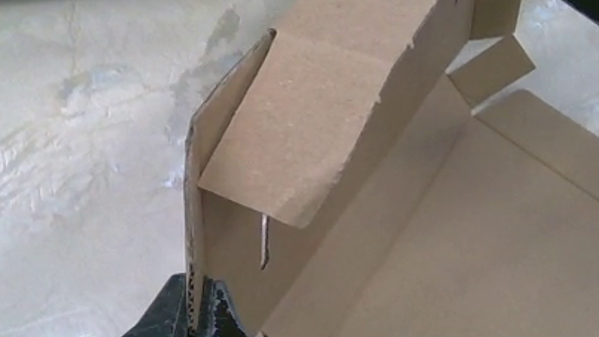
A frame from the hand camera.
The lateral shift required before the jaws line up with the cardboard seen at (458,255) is 12.6 cm to the right.
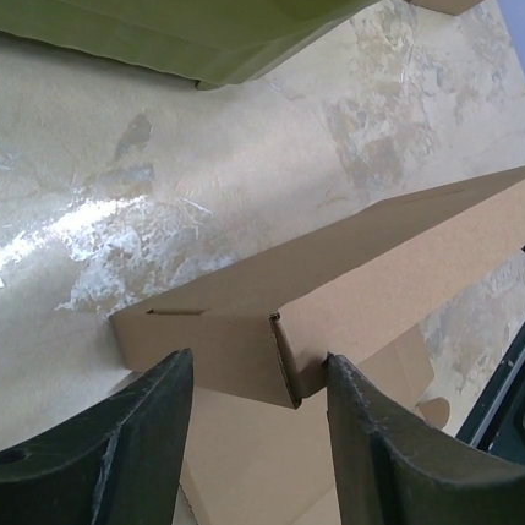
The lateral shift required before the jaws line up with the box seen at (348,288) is 3.0 cm to the right.
